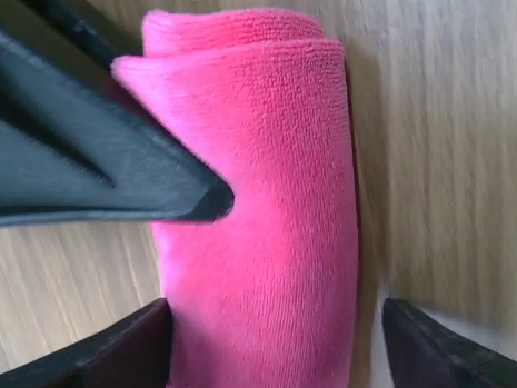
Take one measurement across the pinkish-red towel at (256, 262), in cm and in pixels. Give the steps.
Physical span: about 6.4 cm
Endpoints: (160, 270), (356, 254)
Span in the image = sqrt((356 - 160)^2 + (270 - 254)^2) = 197 px
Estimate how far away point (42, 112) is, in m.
0.117
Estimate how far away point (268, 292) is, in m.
0.129
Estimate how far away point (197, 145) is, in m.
0.118
